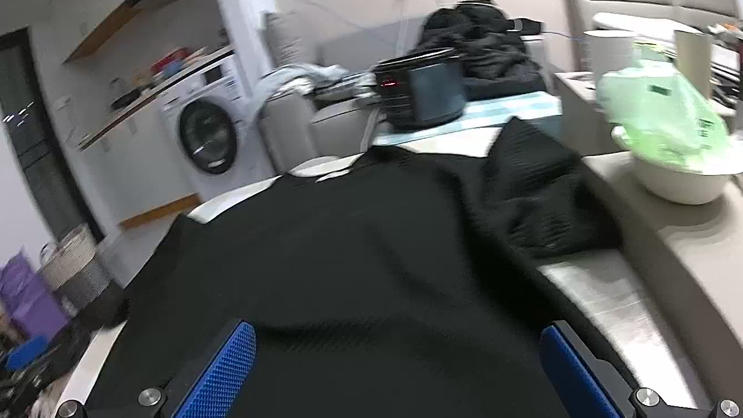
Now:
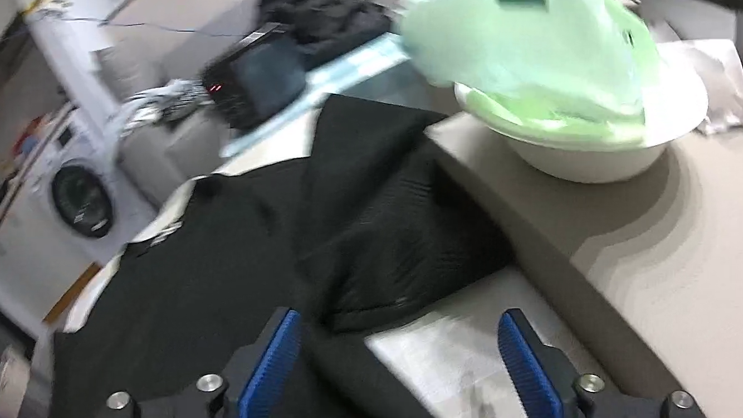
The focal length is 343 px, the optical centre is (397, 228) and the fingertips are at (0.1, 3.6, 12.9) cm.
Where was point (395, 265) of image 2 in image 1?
[548, 227]
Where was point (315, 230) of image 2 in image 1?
[498, 192]
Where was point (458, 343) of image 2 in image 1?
[581, 281]
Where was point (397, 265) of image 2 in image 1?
[549, 228]
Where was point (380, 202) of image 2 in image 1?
[543, 193]
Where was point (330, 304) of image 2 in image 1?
[507, 233]
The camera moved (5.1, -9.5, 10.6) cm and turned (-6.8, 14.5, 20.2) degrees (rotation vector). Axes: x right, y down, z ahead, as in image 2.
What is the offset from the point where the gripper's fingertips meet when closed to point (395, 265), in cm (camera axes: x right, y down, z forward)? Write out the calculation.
In image 1: (548, 227)
Lens distortion: small
With the camera's turn undone = (548, 227) rotated by (6.8, -14.5, -20.2) degrees = (440, 154)
Parallax in y = 154 − 265 = -111 px
Pixels from centre = 154 − 228 = -74 px
Depth = (focal length × move down − pixels from centre × move ahead) ÷ parallax = (343 × (-9.5) − (-74) × 10.6) ÷ (-111) = (-3258.5 − (-784.4)) ÷ (-111) = -2474.1 ÷ (-111) = 22.3 cm
Right of the camera = (x − centre x) × depth ÷ focal length = (395 − 397) × 22.3 ÷ 343 = -0.1 cm
Down from the camera = (y − centre y) × depth ÷ focal length = (265 − 228) × 22.3 ÷ 343 = 2.4 cm
Offset = (right, down, depth) − fingertips = (-0.1, 2.4, 22.3) − (0.1, 3.6, 12.9) = (-0.2, -1.2, 9.4) cm
Would closing now pinch that exact spot? no
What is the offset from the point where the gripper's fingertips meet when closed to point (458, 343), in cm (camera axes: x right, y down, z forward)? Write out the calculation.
In image 1: (581, 281)
Lens distortion: large, but it mostly cancels out here
With the camera's turn undone = (581, 281) rotated by (6.8, -14.5, -20.2) degrees = (481, 192)
Parallax in y = 192 − 343 = -151 px
Pixels from centre = 192 − 228 = -36 px
Depth = (focal length × move down − pixels from centre × move ahead) ÷ parallax = (343 × (-9.5) − (-36) × 10.6) ÷ (-151) = (-3258.5 − (-381.6)) ÷ (-151) = -2876.9 ÷ (-151) = 19.1 cm
Right of the camera ≈ 3.6 cm
Down from the camera ≈ 6.7 cm
Offset = (right, down, depth) − fingertips = (3.6, 6.7, 19.1) − (0.1, 3.6, 12.9) = (3.5, 3.1, 6.2) cm
Would closing now pinch that exact spot? no
